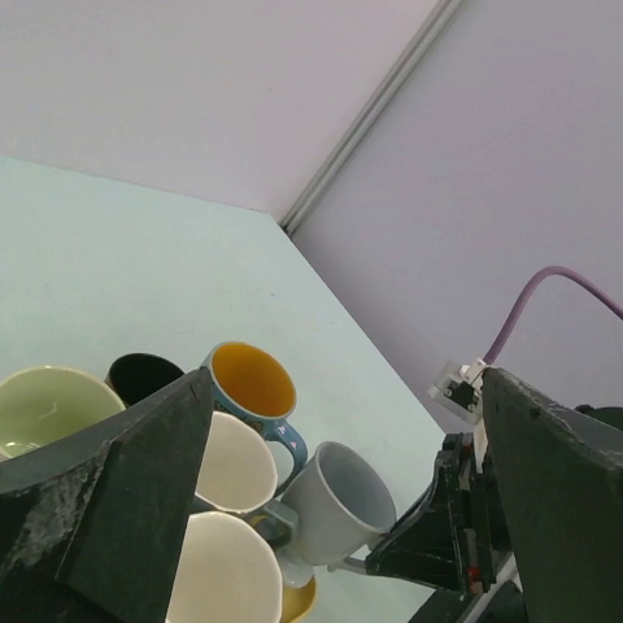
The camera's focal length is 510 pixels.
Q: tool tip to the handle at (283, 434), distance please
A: Roughly 29.4 cm.
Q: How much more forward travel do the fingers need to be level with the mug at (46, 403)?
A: Roughly 9.5 cm.
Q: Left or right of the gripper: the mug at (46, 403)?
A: Left.
